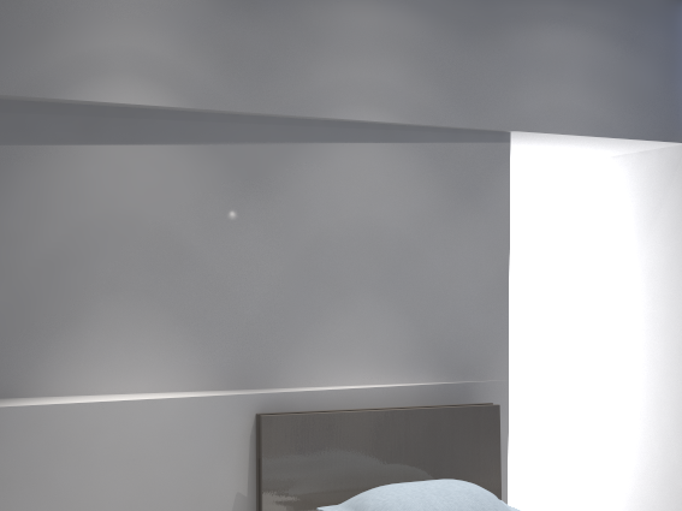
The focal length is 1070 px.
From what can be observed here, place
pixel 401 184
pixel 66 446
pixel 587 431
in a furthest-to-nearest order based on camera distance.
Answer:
1. pixel 587 431
2. pixel 401 184
3. pixel 66 446

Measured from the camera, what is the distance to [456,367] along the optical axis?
460cm

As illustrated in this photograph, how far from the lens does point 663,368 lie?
5178 millimetres

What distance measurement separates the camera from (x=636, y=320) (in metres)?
5.39

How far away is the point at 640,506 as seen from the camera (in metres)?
5.34

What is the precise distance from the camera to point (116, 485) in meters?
3.91

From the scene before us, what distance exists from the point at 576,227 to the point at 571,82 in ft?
4.38

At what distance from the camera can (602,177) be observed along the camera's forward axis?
5.71 m

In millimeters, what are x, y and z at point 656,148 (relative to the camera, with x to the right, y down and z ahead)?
(1567, -532, 5245)

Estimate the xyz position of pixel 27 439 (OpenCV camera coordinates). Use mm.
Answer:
(-1094, 643, 3772)

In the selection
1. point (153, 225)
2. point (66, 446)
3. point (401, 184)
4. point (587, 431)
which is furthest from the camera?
point (587, 431)

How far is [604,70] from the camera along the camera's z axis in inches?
191

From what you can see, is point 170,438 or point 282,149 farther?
point 282,149

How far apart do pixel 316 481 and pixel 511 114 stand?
180 centimetres

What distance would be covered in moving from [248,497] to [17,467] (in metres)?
0.88

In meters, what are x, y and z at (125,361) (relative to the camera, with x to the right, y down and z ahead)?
(-0.82, 0.41, 4.13)

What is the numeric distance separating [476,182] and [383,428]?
1170mm

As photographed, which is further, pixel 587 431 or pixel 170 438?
pixel 587 431

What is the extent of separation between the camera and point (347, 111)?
4.39m

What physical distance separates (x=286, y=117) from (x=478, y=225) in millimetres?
972

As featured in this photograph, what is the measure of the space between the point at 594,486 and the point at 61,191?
10.8 ft

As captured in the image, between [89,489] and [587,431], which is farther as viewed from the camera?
[587,431]

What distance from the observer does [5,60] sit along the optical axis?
3.90 m
